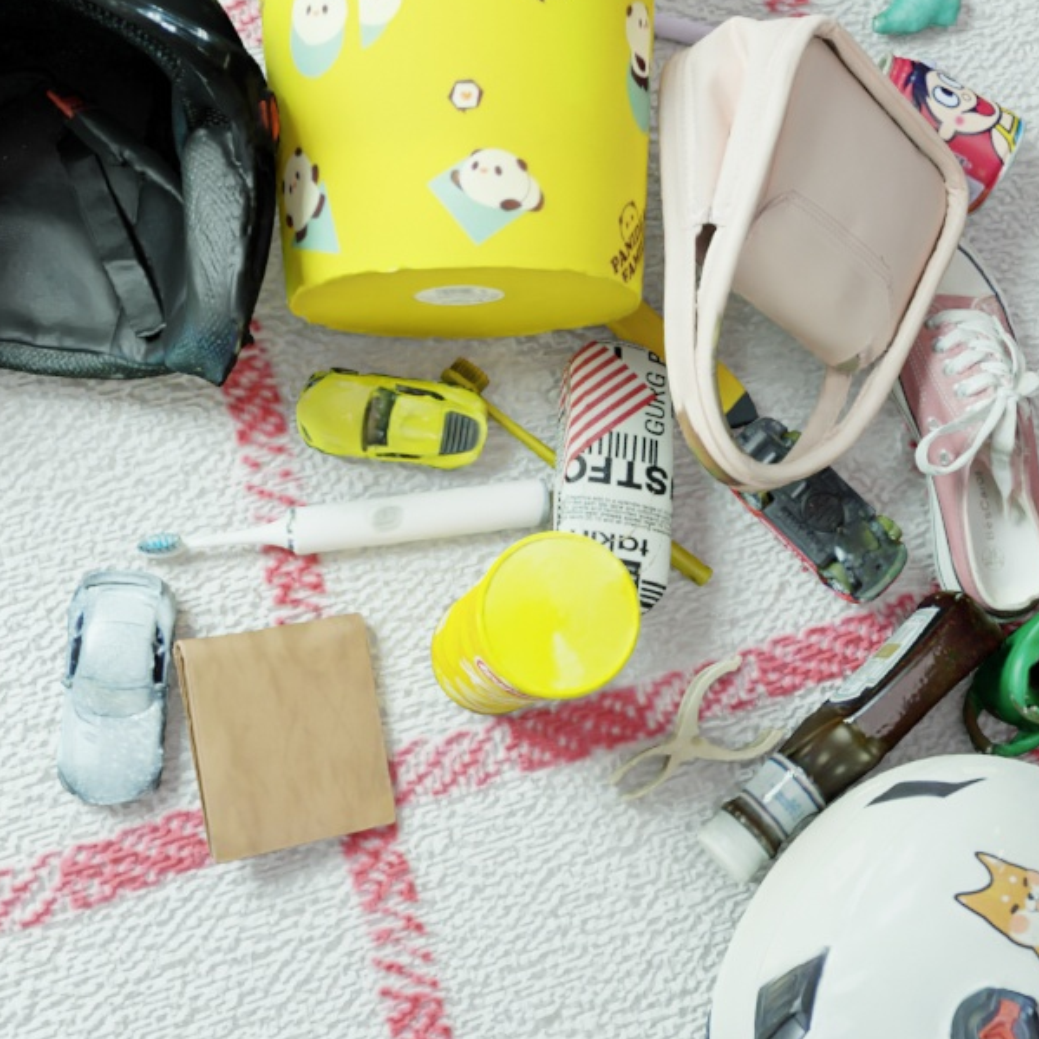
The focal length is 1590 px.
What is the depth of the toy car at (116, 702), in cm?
81.9
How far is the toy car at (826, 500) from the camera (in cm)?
90.3
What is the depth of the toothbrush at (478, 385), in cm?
89.8
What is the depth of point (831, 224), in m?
0.803
